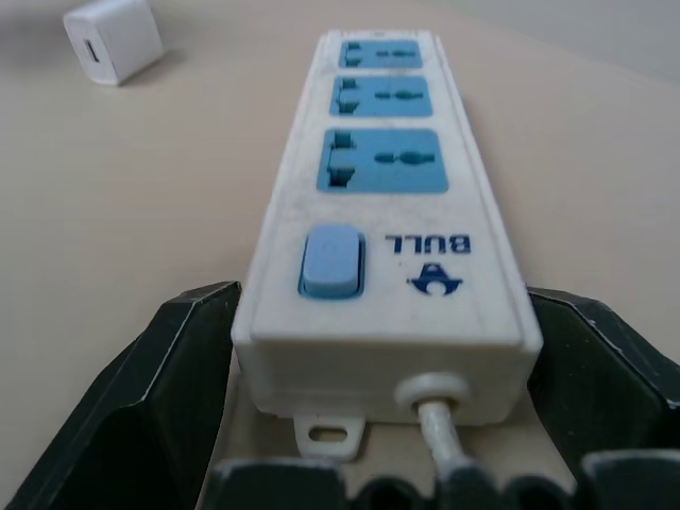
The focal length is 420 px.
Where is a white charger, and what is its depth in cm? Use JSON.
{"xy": [114, 37], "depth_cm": 23.1}
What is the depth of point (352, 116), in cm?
12.6
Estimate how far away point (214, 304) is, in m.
0.088
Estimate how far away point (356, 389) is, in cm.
8.0
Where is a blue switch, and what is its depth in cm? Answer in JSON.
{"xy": [334, 250], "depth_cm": 8.0}
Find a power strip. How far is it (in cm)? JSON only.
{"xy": [386, 305], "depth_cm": 7.5}
